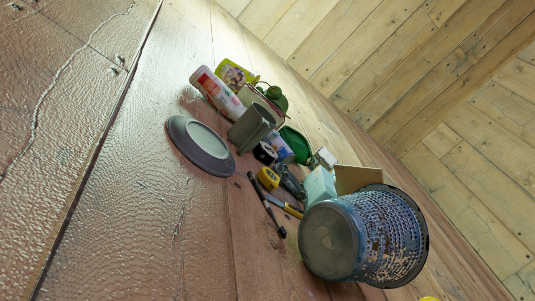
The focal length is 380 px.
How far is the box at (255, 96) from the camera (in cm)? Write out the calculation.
Edge pixels: (240, 88), (282, 125)
True size ≈ 16.7 cm
Size in the image = √((282 − 240)² + (125 − 88)²) = 56 px
Distance = focal length × true size / size in the image = 380 × 16.7 / 56 = 113.3 cm
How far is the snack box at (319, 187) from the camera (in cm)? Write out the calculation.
Edge pixels: (304, 202), (335, 188)
True size ≈ 9.2 cm
Size in the image = √((335 − 304)² + (202 − 188)²) = 34 px
Distance = focal length × true size / size in the image = 380 × 9.2 / 34 = 102.8 cm
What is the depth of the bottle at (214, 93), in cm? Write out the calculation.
Edge pixels: (194, 71), (240, 116)
True size ≈ 17.6 cm
Size in the image = √((240 − 194)² + (116 − 71)²) = 64 px
Distance = focal length × true size / size in the image = 380 × 17.6 / 64 = 104.5 cm
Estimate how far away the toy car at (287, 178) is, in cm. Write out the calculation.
Edge pixels: (275, 163), (304, 199)
True size ≈ 11.9 cm
Size in the image = √((304 − 275)² + (199 − 163)²) = 46 px
Distance = focal length × true size / size in the image = 380 × 11.9 / 46 = 98.3 cm
